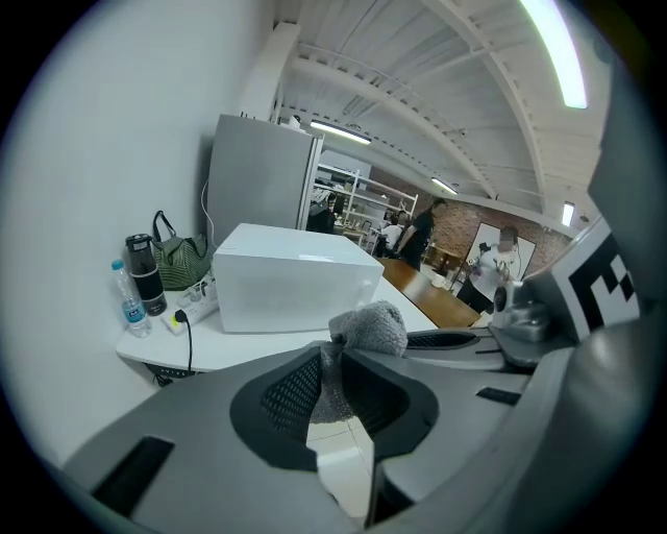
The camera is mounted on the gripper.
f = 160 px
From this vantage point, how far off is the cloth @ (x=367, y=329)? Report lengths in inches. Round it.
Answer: 4 in
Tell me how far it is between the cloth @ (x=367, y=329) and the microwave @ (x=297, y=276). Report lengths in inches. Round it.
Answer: 11 in
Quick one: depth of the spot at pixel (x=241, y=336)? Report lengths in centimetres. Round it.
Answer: 34 cm
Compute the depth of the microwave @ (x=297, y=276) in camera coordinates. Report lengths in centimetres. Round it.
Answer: 35 cm
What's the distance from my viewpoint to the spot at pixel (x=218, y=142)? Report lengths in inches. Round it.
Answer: 21 in
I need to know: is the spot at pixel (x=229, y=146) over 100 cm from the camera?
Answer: No
